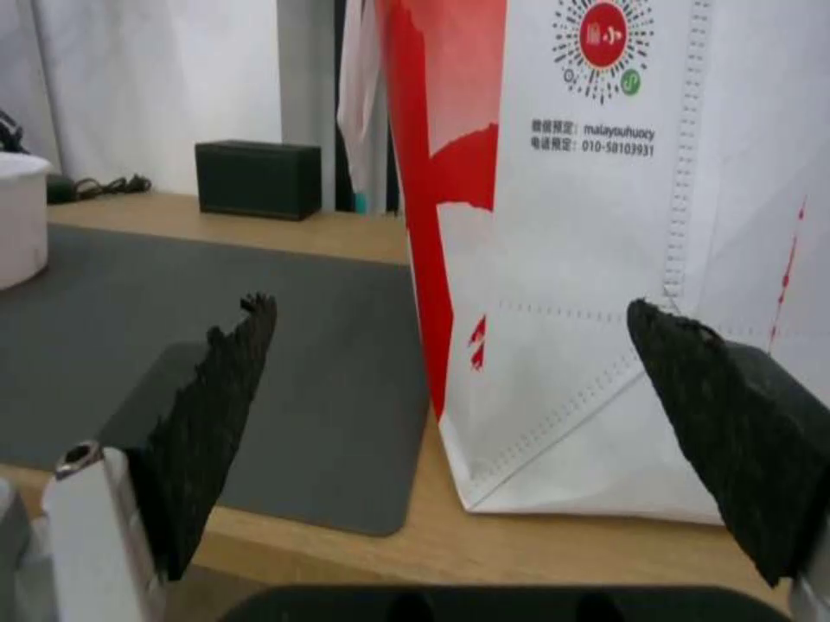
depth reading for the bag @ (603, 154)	19.8 centimeters
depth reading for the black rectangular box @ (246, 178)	77.3 centimeters
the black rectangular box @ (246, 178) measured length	22.5 centimeters
